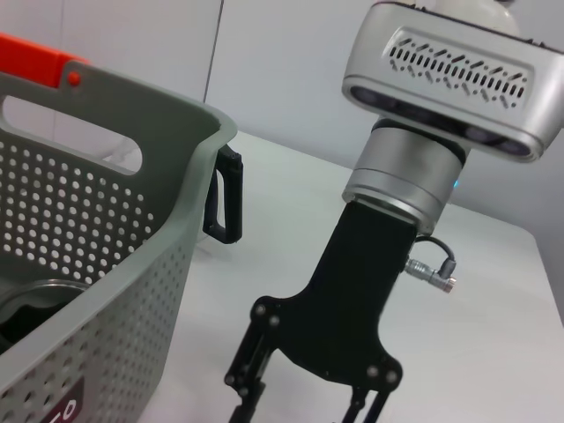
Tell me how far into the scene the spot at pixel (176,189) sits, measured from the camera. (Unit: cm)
35.4
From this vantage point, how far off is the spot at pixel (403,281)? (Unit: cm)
61.1
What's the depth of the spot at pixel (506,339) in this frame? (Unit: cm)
55.9
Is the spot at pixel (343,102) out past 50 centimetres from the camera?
yes
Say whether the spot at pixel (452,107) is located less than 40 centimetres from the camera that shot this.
yes
